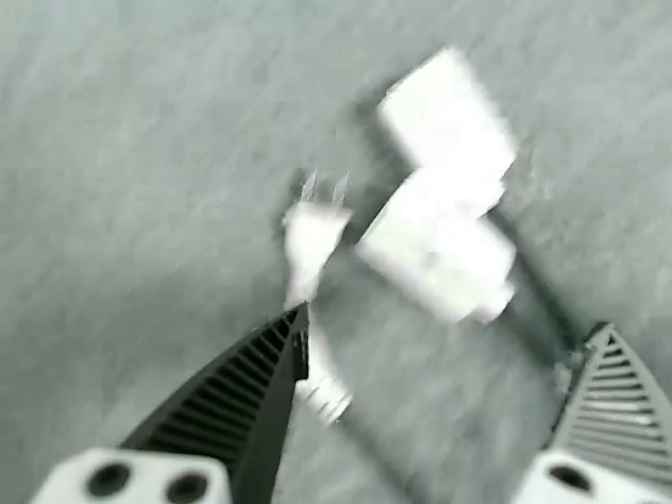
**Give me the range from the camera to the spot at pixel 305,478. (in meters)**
0.199 meters

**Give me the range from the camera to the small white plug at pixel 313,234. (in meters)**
0.192 meters

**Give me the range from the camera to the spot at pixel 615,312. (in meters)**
0.183 meters

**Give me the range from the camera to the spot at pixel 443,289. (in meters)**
0.180 meters

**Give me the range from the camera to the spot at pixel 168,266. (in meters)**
0.207 meters

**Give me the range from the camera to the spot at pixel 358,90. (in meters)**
0.195 meters

